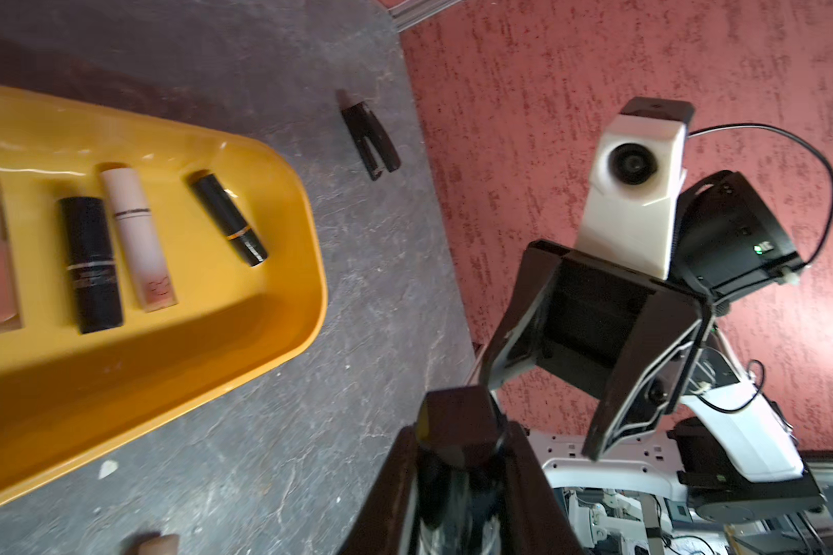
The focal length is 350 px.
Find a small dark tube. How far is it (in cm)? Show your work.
Pixel: (89, 241)
Opposite edges: (80, 197), (101, 330)
Size in pixels = √((101 - 80)² + (330 - 197)²) = 135 px
True size ≈ 7.6 cm
Depth = focal length · true size / size in pixels = 350 · 7.6 / 135 = 19.7 cm
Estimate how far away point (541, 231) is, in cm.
76.4
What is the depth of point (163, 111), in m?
0.28
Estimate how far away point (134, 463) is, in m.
0.23
